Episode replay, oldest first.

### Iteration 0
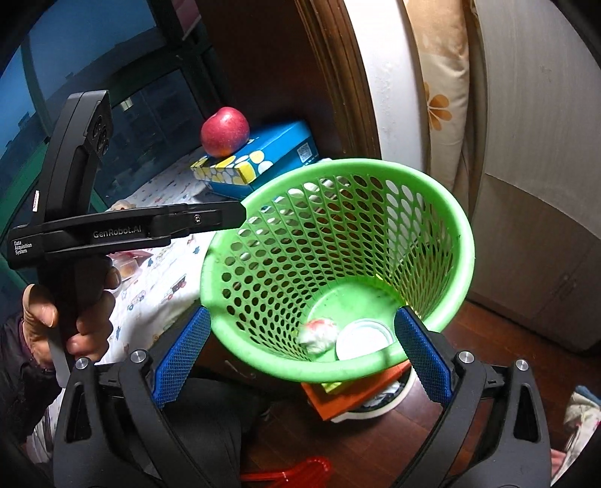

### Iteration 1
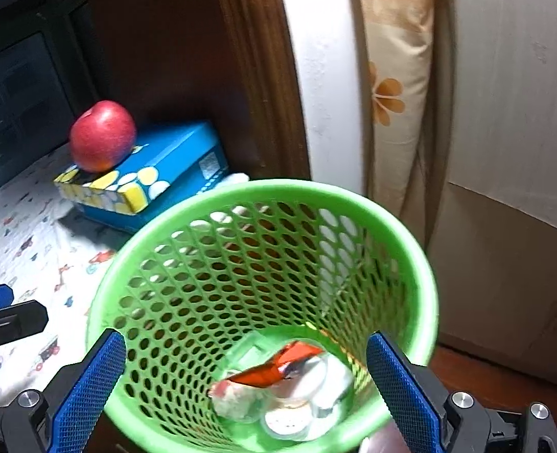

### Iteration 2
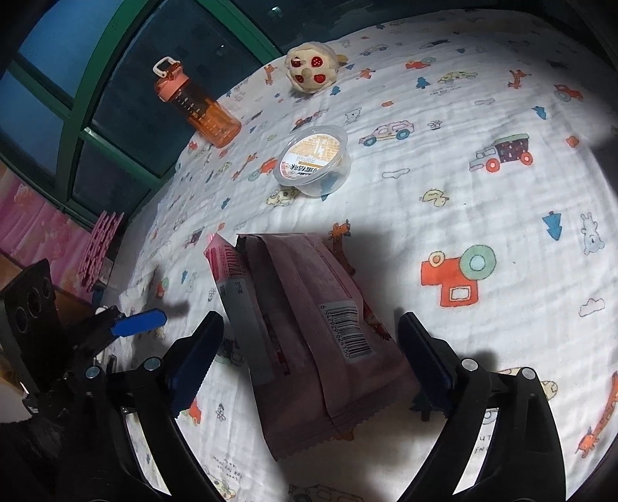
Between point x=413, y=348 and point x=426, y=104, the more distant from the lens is point x=426, y=104.
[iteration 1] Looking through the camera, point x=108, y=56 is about 0.42 m away.
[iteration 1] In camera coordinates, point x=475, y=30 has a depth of 0.30 m.
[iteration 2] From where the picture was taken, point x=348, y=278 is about 0.14 m away.
